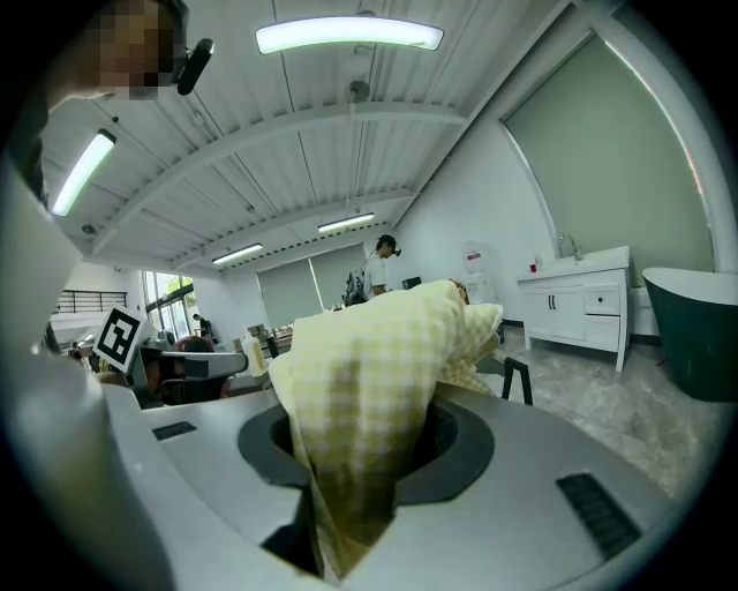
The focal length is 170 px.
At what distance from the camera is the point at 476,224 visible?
224.2cm

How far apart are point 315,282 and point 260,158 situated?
3640mm

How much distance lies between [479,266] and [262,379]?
107.32 inches

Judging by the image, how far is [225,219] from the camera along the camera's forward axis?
2341 mm

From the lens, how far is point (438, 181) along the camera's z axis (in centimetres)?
267.9

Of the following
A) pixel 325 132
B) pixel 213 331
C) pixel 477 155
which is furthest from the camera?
pixel 213 331

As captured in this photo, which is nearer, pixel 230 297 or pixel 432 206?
pixel 432 206

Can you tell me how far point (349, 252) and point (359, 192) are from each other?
2.208 metres

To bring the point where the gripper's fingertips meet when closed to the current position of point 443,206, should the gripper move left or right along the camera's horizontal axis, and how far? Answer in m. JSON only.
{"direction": "right", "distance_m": 1.342}

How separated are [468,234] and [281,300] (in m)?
4.909

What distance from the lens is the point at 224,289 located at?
14.493ft

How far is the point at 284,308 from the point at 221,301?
6.734ft

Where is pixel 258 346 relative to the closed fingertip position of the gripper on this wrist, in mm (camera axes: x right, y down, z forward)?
(-657, 277, 814)

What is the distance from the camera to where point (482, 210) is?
6.733 ft

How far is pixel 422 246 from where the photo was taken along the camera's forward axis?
3940 millimetres

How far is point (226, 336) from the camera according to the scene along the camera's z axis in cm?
438.7

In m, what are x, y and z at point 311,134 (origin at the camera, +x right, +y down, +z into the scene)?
(-0.639, -1.760, 1.498)

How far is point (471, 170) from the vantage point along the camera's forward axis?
6.425 feet

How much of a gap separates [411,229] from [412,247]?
1.607 ft

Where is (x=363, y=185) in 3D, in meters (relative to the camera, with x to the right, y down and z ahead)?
(-0.096, -1.916, 2.839)

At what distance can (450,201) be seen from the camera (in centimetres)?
259.7

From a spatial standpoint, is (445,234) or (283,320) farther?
(283,320)

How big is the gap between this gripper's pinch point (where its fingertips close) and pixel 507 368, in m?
0.802

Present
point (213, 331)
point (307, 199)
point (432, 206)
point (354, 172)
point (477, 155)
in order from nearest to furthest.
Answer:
1. point (477, 155)
2. point (354, 172)
3. point (307, 199)
4. point (432, 206)
5. point (213, 331)

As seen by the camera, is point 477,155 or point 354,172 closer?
point 477,155

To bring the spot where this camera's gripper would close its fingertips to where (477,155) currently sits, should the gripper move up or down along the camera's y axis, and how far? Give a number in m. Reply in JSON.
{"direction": "up", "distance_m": 1.880}

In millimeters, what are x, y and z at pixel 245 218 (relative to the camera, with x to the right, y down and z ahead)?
(-2200, -1299, 2571)
